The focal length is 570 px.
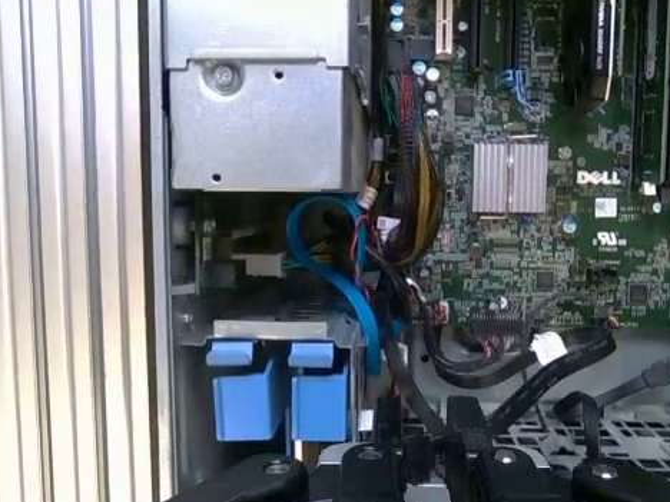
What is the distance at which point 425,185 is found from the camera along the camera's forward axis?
0.26m

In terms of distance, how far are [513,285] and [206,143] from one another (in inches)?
8.39

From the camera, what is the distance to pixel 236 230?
258 mm

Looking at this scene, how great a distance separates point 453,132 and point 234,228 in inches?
5.92

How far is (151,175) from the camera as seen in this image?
205mm

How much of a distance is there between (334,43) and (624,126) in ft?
0.70

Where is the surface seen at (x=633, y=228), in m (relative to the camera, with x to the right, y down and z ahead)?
(0.180, -0.014, 0.328)

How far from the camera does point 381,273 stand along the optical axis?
0.27 meters

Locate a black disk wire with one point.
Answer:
[403, 378]

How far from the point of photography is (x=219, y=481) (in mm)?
105

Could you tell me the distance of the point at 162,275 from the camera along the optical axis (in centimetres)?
20.9

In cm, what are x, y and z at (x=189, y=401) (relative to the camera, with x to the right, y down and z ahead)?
(-6.0, 6.2, 23.9)

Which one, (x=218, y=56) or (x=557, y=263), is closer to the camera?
(x=218, y=56)

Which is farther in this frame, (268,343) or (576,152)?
(576,152)

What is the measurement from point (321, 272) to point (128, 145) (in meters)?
0.19

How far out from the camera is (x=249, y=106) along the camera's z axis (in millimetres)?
203

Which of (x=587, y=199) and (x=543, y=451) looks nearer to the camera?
(x=543, y=451)

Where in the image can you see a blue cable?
(361, 309)

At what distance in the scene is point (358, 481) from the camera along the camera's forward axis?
0.10m
